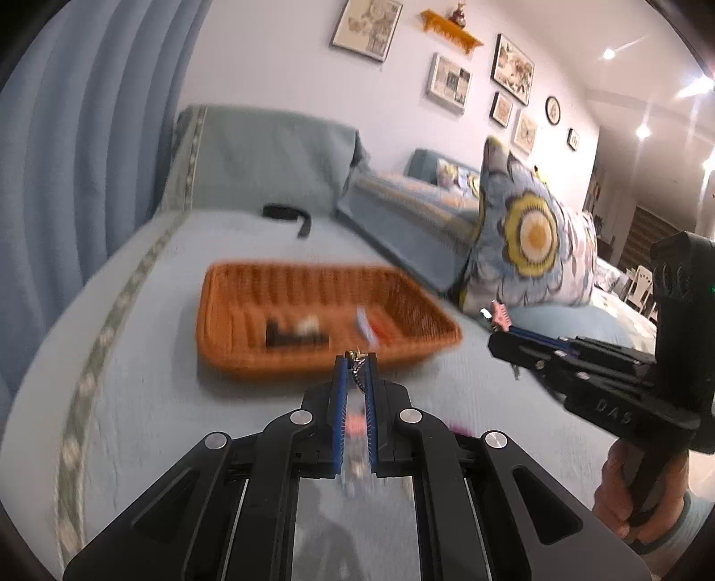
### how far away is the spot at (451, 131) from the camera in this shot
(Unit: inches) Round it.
55 in from the camera.

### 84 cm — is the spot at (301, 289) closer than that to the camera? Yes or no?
Yes

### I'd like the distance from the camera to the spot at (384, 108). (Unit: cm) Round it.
Close to 119 cm.

